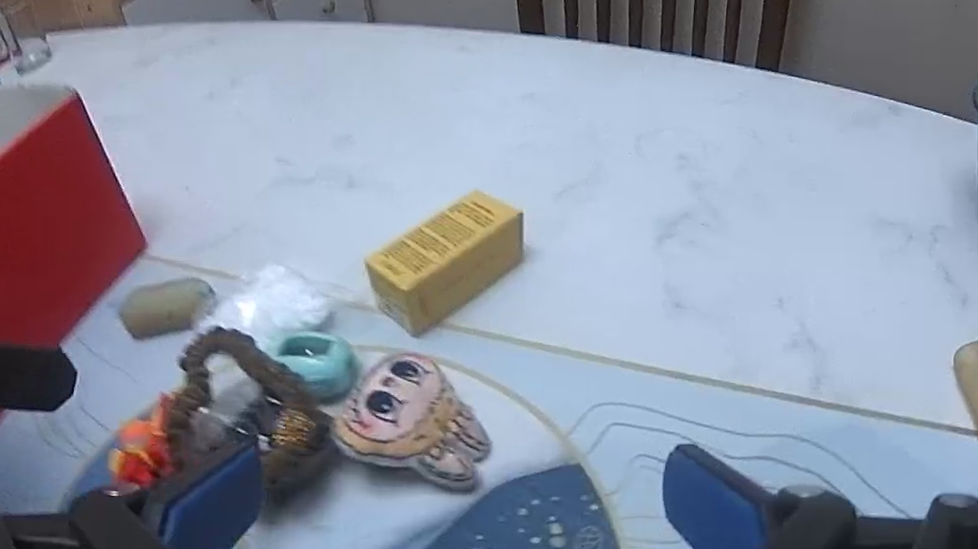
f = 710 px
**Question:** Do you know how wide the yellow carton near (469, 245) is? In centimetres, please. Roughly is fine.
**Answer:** 4 centimetres

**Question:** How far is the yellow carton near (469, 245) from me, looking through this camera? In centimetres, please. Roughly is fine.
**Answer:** 32 centimetres

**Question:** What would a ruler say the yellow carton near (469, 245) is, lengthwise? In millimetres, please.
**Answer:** 79 millimetres

